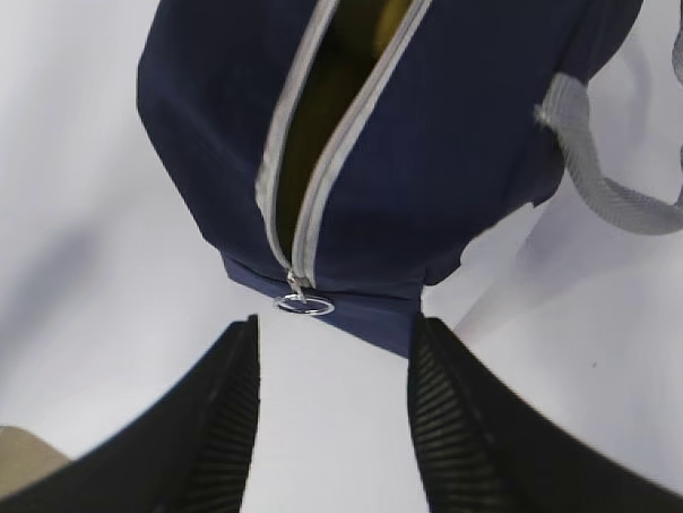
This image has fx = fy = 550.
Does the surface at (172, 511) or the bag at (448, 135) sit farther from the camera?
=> the bag at (448, 135)
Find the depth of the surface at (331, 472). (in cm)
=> 33.1 cm
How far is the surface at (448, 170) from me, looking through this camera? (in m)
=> 0.177 m
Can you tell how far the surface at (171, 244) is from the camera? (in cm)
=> 39.1 cm
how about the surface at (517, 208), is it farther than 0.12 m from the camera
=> yep
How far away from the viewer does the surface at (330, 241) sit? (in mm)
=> 191 mm
